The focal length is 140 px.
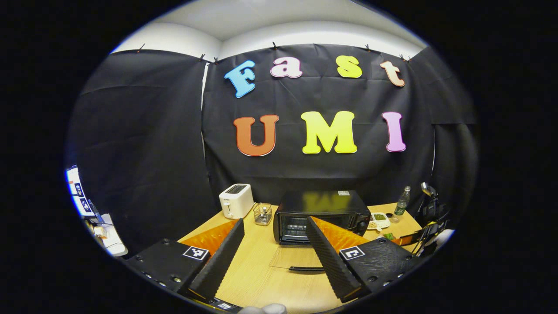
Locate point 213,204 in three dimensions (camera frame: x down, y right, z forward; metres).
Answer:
(0.410, -0.513, 0.977)

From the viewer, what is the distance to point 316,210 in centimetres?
43.8

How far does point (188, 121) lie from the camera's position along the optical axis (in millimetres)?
769

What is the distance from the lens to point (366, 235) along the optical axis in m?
0.442

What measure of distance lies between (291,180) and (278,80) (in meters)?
0.788

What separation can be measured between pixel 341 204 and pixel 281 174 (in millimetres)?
506

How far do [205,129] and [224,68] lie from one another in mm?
626

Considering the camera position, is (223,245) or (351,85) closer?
(223,245)

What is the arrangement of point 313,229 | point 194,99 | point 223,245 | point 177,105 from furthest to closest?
point 194,99 > point 177,105 > point 313,229 > point 223,245

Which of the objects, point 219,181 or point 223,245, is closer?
point 223,245

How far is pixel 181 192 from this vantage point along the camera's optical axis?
2.411ft

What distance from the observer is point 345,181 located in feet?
2.652

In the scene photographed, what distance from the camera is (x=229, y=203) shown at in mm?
640

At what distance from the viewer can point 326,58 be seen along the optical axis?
0.718m

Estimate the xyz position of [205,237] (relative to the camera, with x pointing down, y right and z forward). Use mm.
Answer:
(75, -61, 90)

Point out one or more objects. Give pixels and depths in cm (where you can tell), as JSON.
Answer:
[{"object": "black electric oven", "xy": [320, 208], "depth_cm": 45.1}, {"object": "white toaster", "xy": [235, 200], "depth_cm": 64.1}, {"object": "dark handle", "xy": [307, 269]}, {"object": "small wire basket", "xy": [262, 213]}]

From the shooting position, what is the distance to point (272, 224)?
641 millimetres

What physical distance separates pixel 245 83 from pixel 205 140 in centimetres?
56.9
